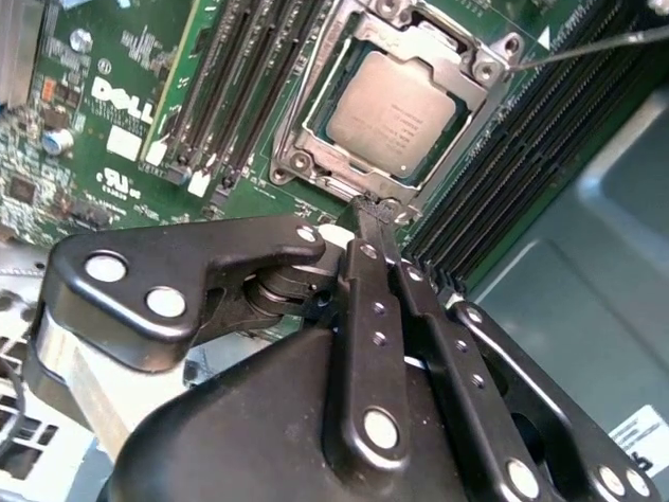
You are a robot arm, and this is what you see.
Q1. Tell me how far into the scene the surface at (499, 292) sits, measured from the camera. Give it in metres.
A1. Looks like 0.212 metres.

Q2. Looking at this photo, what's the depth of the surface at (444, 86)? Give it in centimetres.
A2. That's 16.6 centimetres.

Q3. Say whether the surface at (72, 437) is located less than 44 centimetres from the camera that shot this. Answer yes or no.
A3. Yes

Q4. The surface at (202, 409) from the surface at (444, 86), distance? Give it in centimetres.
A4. ~15.2 centimetres

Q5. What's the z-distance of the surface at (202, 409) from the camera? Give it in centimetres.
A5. Close to 5.9 centimetres.

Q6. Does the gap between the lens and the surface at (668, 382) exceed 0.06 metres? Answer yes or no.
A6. Yes

